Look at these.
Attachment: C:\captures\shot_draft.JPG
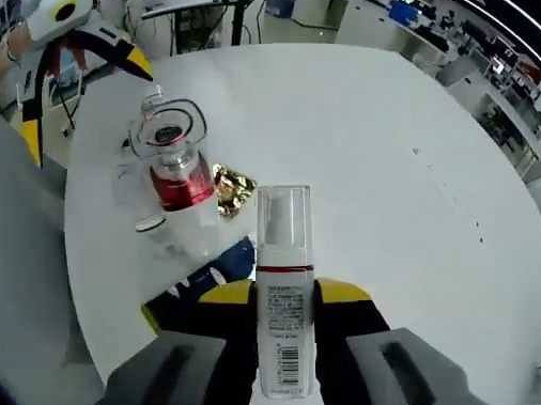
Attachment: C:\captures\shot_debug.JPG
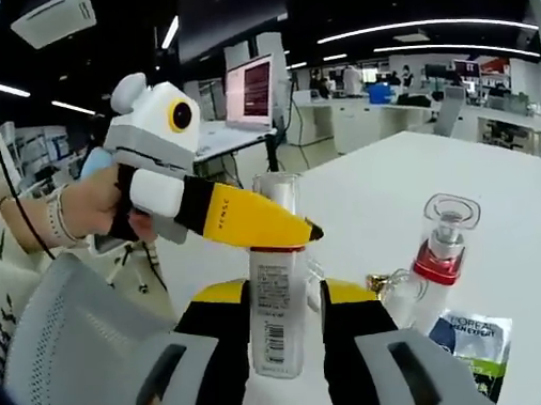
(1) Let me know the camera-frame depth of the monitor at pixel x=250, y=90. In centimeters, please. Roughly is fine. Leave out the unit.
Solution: 68
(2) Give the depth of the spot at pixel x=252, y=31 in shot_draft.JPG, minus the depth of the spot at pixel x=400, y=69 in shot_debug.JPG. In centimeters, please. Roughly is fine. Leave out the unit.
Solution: -238
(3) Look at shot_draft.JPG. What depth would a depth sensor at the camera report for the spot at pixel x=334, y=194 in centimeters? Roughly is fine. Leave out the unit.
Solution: 29
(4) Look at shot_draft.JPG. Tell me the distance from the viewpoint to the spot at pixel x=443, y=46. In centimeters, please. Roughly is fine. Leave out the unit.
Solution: 127
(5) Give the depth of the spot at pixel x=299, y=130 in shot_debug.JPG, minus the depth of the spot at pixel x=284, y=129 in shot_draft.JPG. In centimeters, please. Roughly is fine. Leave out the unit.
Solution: 321
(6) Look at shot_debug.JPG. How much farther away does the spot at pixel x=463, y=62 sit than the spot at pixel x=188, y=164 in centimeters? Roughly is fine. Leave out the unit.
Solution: 235
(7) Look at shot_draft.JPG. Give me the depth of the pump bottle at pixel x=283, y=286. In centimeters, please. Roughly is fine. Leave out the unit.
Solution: 10
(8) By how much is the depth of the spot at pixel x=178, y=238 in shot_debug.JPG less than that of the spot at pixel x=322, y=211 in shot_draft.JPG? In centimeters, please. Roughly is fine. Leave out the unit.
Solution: 13
